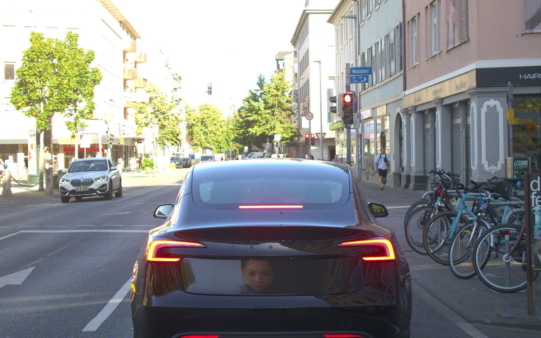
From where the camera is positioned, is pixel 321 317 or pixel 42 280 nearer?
pixel 321 317

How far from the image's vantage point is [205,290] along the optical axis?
5.66 meters

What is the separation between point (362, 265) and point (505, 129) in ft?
72.7

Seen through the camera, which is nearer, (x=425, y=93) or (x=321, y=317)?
(x=321, y=317)

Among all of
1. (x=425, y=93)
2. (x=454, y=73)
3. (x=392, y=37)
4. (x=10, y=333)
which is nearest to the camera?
(x=10, y=333)

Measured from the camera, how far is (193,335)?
5734 mm

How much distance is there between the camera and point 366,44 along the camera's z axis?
56.4m

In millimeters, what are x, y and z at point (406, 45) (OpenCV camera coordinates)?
(5973, -5182, 41991)

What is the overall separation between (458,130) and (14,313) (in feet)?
81.2

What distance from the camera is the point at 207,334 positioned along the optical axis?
5.70 metres

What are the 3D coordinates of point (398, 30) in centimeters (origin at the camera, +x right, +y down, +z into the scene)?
(576, -595, 4276)

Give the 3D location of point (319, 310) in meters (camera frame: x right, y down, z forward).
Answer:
(0.30, 0.85, 5.70)

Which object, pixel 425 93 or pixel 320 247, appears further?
pixel 425 93

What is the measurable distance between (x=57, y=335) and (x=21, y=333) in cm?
36

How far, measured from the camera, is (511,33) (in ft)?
88.6

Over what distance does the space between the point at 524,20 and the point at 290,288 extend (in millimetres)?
22762

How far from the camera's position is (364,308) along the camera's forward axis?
19.4 ft

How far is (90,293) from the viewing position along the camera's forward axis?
1043cm

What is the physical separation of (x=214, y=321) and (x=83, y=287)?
5.56 m

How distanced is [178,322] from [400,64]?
37.7m

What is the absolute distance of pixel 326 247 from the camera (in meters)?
5.76

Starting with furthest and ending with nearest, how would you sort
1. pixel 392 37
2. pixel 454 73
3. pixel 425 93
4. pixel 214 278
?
pixel 392 37 → pixel 425 93 → pixel 454 73 → pixel 214 278

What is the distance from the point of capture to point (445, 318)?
875cm
